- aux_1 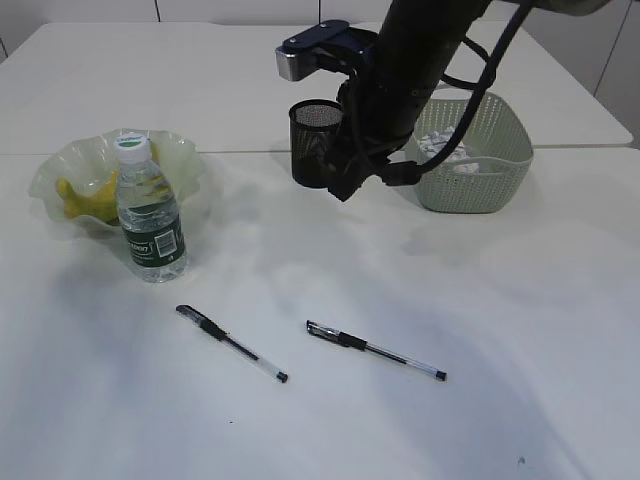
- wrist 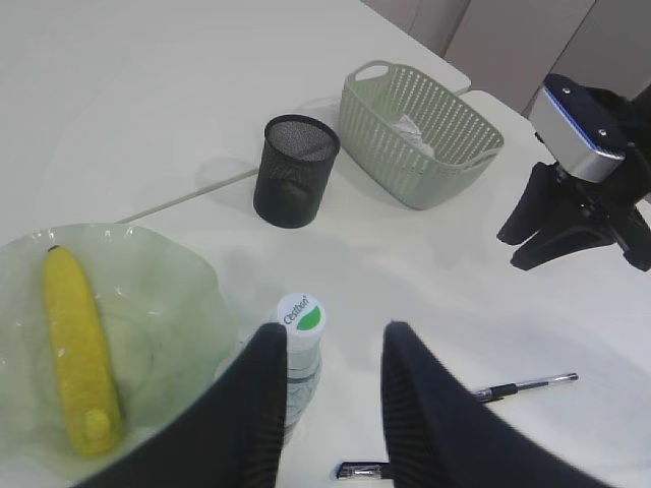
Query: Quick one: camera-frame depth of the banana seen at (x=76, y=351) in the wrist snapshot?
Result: 38.2 cm.
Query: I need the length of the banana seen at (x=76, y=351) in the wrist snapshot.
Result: 17.4 cm.
